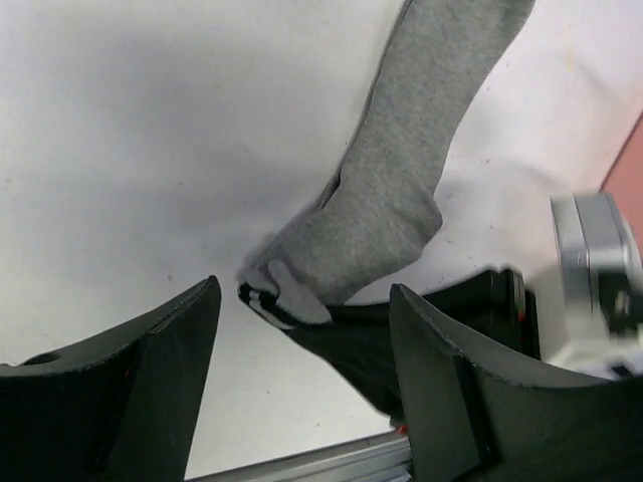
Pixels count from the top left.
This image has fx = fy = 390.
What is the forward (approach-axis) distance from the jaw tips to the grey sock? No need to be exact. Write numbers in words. Ten centimetres
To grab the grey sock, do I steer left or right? Right
